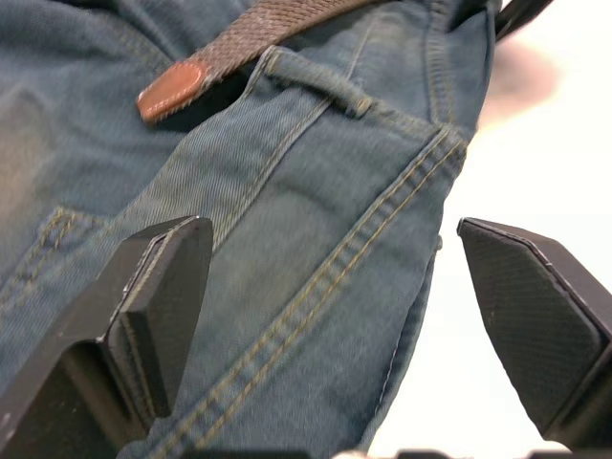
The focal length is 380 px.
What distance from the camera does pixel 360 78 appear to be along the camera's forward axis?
0.621 ft

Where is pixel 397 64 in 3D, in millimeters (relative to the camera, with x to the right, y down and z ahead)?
(50, -89, 202)

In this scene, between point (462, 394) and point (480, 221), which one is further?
point (462, 394)

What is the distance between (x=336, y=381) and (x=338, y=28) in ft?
0.60

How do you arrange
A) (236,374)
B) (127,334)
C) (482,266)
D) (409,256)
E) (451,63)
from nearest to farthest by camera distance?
(127,334) → (482,266) → (236,374) → (409,256) → (451,63)

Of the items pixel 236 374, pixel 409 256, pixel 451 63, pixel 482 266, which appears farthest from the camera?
pixel 451 63

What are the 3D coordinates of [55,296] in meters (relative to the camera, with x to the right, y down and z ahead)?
(-0.085, 0.023, 0.127)

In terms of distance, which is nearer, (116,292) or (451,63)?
(116,292)

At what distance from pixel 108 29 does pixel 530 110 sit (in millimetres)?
252

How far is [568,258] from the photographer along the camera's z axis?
71 millimetres

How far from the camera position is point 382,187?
15.6 centimetres

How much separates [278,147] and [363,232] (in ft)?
0.16

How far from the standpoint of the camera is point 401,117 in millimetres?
169

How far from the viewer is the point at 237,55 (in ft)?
0.57

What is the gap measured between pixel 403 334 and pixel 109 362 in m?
0.11

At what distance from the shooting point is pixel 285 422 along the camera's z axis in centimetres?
12.1

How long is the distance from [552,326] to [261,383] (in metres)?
0.09

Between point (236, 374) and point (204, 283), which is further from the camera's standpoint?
point (236, 374)

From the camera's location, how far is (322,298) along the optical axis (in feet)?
0.46

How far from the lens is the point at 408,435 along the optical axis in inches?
5.17

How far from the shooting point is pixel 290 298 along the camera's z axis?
5.41 inches

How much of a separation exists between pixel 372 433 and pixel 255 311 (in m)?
0.06

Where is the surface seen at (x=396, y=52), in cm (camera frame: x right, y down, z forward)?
(5.1, -9.8, 20.7)
